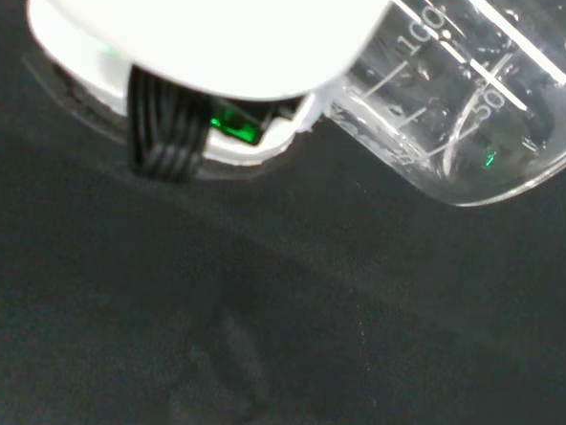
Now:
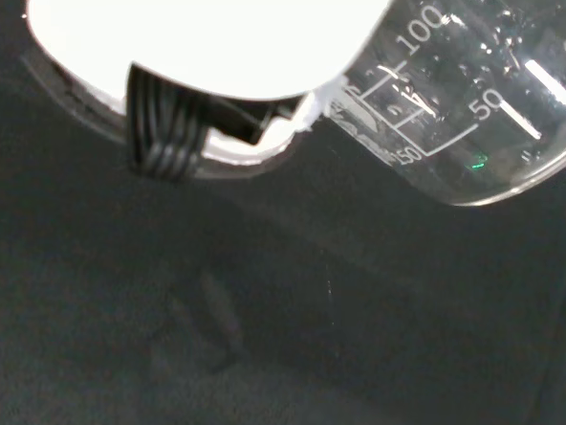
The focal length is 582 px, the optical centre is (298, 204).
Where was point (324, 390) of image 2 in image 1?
out of view
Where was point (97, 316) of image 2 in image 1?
[112, 365]
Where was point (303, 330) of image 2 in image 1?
[335, 377]
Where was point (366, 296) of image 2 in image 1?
[403, 338]
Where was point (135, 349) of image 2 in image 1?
[153, 400]
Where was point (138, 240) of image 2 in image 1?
[153, 283]
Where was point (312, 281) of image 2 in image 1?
[341, 323]
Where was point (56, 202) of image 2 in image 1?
[70, 247]
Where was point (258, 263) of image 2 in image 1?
[282, 304]
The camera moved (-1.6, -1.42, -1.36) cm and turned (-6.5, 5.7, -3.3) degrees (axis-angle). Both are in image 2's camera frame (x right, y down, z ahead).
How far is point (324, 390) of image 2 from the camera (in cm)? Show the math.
Match in image 1: out of view, so can't triangulate
Depth ≈ 28.9 cm
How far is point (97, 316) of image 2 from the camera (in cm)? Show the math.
Match in image 1: (112, 365)
Lens distortion: small
Without the rotation = (112, 365) rotated by (6.5, -5.7, 3.3) degrees = (44, 288)
Parallax in x = 44 - 97 = -53 px
Pixels from centre = 44 - 298 = -254 px
Depth = (focal length * move right - pixels from centre * move ahead) / parallax = (582 * (-1.6) - (-254) * (-1.36)) / (-53) = (-931.2 - 345.44) / (-53) = -1276.64 / (-53) = 24.1 cm
